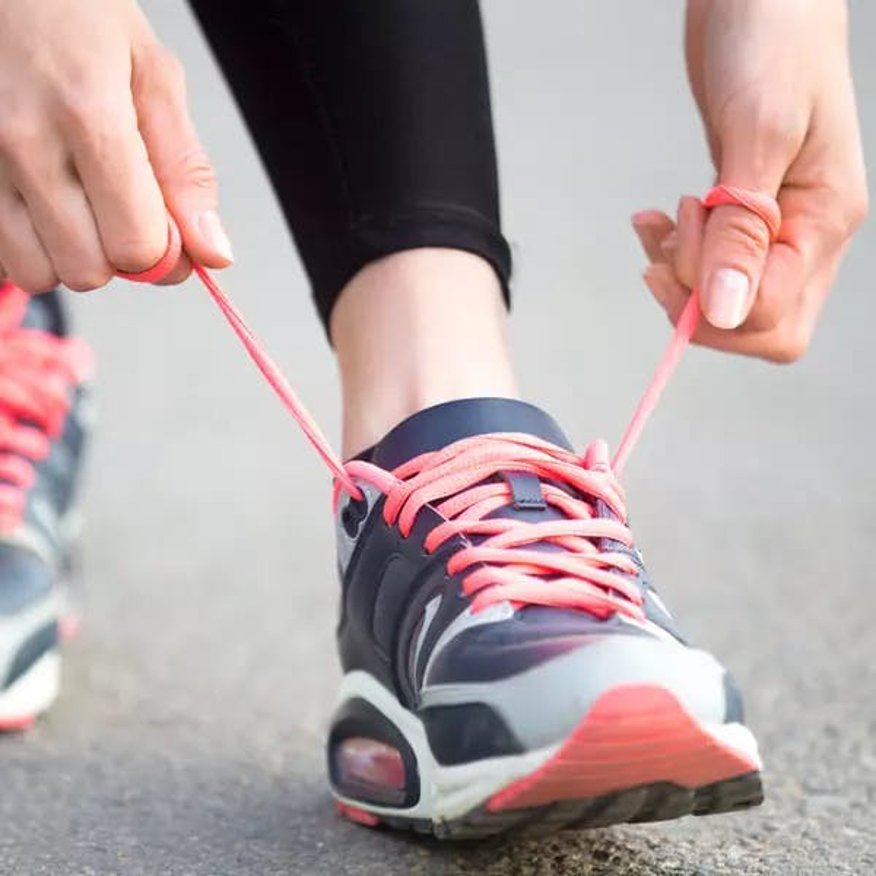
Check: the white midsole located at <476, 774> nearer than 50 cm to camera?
No
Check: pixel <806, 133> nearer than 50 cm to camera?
No
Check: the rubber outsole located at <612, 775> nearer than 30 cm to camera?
No
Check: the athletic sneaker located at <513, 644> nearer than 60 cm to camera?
No
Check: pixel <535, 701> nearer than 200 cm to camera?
Yes
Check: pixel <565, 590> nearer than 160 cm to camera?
Yes
